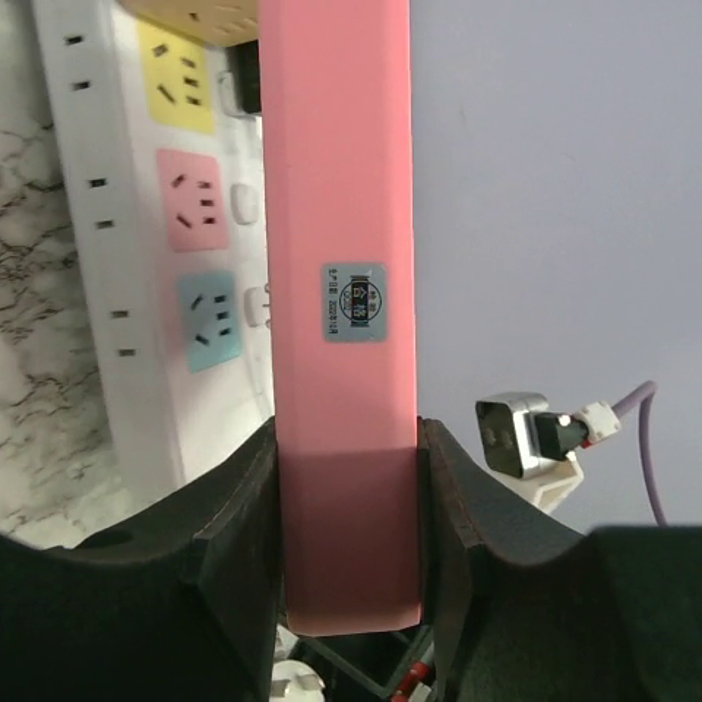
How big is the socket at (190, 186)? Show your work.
Real size ≈ 3.4 cm
Edges: (186, 152), (199, 249)
Size in the image = √((199 - 186)² + (249 - 152)²) = 98 px
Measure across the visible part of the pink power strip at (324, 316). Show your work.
Real size ≈ 2.9 cm
Edges: (273, 317), (413, 315)
Size in the image = √((413 - 273)² + (317 - 315)²) = 140 px
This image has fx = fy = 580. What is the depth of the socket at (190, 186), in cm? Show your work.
Depth = focal length · real size / size in the image = 580 · 3.4 / 98 = 20.1 cm
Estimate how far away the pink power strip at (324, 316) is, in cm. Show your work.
Depth = focal length · real size / size in the image = 580 · 2.9 / 140 = 12.0 cm
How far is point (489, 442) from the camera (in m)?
0.317
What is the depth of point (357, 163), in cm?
11.4
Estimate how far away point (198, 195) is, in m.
0.206
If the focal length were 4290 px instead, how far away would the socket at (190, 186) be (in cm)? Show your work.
Depth = focal length · real size / size in the image = 4290 · 3.4 / 98 = 148.8 cm
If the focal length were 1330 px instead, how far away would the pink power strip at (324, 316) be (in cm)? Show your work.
Depth = focal length · real size / size in the image = 1330 · 2.9 / 140 = 27.6 cm
